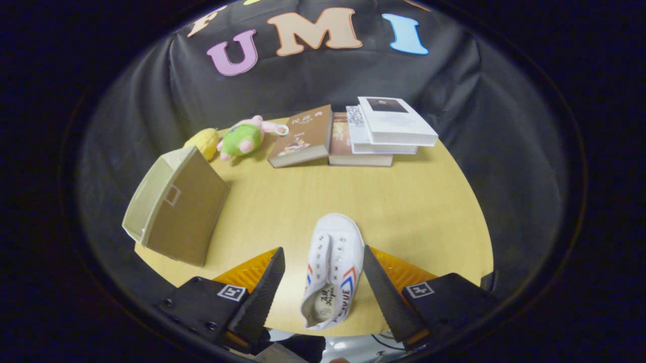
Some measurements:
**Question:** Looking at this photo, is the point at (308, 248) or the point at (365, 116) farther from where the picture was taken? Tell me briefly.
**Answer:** the point at (365, 116)

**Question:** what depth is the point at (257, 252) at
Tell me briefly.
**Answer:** Depth: 0.297 metres.

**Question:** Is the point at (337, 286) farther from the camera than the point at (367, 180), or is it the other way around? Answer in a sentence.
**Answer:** The point at (367, 180) sits farther back.

